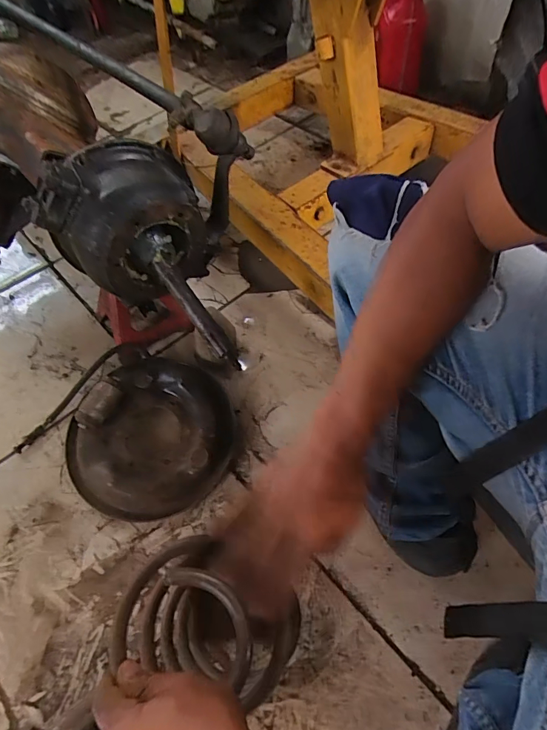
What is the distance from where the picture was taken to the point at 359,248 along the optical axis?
0.411 metres

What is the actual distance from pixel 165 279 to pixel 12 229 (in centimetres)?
42.1

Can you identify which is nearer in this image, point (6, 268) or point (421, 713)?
point (421, 713)

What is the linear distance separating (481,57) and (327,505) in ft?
4.244

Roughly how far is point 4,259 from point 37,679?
2.766ft

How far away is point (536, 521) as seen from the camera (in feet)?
1.113

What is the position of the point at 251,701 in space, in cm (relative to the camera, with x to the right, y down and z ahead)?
(-1.7, 25.6, 32.0)

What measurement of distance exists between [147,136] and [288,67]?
0.401 m

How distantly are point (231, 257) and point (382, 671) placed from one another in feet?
2.640

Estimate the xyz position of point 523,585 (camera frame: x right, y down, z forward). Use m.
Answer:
(0.342, 0.301, 0.574)

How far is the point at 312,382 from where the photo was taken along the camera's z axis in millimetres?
773

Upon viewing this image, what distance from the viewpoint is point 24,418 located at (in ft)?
2.479

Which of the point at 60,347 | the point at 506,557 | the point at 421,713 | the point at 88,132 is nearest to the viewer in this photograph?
the point at 421,713

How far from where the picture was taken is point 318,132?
1216 mm

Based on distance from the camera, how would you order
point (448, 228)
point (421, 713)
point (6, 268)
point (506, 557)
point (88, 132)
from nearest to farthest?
point (448, 228), point (421, 713), point (506, 557), point (88, 132), point (6, 268)

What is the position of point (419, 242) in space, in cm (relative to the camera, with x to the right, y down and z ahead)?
(11.5, -9.6, 32.9)

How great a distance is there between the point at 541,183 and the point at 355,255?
0.182 meters

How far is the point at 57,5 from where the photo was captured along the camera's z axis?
1.447 meters

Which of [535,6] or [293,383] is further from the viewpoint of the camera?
[535,6]

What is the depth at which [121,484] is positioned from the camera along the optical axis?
25.52 inches

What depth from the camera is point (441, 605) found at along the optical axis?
568 millimetres

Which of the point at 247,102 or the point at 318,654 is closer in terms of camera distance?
the point at 318,654

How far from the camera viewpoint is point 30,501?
669mm
